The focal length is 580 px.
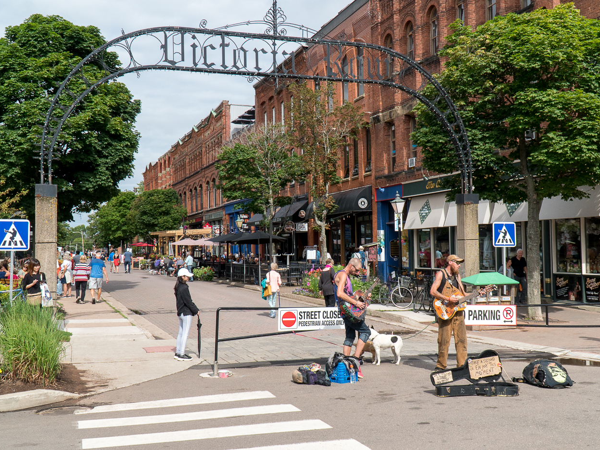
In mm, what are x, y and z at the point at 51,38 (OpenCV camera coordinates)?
(-9783, -7328, 23026)

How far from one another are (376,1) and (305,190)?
12.5 meters

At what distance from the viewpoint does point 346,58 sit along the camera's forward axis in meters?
30.4

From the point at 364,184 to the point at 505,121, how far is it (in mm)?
14662

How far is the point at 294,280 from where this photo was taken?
89.5 feet

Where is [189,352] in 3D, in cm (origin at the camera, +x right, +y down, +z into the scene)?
(-217, 251, 1149)

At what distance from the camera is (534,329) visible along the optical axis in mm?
14164

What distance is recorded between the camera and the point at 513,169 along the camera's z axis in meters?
15.6

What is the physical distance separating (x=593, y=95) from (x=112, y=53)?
19325mm

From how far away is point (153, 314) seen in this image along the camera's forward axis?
18267 millimetres

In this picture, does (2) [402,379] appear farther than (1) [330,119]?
No

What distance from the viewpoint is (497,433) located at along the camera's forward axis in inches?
226

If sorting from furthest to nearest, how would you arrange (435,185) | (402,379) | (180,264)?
(180,264) → (435,185) → (402,379)

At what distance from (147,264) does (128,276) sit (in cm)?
1245

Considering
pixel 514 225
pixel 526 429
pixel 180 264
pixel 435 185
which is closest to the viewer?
pixel 526 429

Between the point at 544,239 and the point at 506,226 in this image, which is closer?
the point at 506,226

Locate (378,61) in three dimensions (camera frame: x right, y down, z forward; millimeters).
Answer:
(1964, -4093, 14508)

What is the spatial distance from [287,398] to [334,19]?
2971cm

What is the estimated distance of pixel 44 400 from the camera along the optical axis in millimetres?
7635

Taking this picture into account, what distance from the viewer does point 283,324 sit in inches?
375

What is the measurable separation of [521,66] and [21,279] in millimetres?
13623

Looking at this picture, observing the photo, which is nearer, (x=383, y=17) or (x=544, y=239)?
(x=544, y=239)

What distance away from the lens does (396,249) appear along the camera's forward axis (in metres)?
28.4
